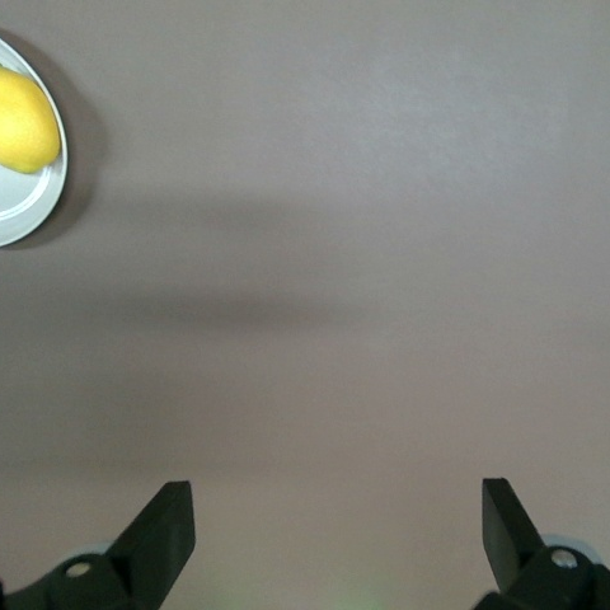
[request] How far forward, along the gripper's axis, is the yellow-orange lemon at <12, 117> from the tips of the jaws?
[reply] Still 10.3 inches.
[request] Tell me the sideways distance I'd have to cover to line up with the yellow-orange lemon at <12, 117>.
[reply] For the yellow-orange lemon at <12, 117>: 11.1 inches to the left.
